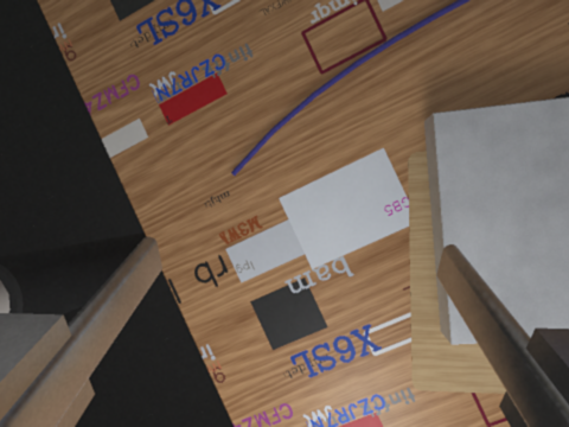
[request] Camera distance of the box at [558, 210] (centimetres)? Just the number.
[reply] 25
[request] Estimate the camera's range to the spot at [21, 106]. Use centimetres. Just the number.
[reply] 134
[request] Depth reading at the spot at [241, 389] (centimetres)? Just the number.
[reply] 34
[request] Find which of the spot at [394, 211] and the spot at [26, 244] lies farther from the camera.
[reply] spot at [26, 244]
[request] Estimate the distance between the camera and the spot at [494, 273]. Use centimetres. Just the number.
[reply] 26
